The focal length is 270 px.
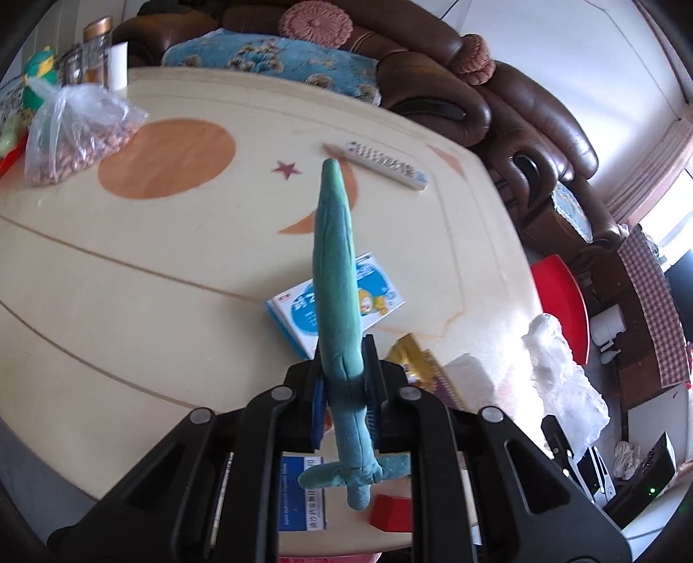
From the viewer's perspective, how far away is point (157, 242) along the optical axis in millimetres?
211

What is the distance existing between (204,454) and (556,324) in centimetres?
28.7

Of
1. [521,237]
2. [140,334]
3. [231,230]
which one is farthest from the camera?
[521,237]

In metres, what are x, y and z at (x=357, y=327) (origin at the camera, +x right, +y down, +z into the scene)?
(0.003, 0.016, 0.085)

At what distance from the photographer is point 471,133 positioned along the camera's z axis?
0.903m

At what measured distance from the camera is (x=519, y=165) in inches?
39.39

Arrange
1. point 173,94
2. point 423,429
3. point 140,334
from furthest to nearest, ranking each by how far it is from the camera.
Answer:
1. point 173,94
2. point 140,334
3. point 423,429

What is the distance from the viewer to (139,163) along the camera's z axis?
0.246 meters

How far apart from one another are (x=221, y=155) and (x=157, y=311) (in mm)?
224

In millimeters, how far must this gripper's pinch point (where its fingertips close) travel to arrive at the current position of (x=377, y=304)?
113

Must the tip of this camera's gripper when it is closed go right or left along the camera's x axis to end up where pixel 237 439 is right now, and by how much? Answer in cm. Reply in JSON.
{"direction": "left", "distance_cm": 2.8}

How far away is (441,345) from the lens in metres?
0.267

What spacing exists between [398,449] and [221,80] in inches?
26.34

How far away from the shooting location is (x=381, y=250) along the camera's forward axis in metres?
0.305

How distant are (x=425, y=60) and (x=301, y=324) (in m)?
1.255

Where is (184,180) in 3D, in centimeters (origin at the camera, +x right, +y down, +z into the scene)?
(-19.2, -11.6, 25.8)

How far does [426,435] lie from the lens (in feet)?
0.195

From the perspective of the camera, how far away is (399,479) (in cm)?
18.0

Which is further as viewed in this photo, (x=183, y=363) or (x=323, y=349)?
(x=183, y=363)

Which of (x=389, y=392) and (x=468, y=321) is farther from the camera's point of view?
(x=468, y=321)

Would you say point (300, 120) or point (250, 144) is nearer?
point (250, 144)

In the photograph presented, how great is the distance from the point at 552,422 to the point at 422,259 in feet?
0.801

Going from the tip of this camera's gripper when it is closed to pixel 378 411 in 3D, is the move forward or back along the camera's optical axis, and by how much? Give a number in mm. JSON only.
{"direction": "back", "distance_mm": 57}

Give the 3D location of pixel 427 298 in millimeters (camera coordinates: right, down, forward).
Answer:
(92, 22, 294)

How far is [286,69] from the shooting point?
745 mm

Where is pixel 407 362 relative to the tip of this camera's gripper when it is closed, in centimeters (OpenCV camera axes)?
(4.5, 2.8, 5.9)

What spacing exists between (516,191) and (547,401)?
1.300 metres
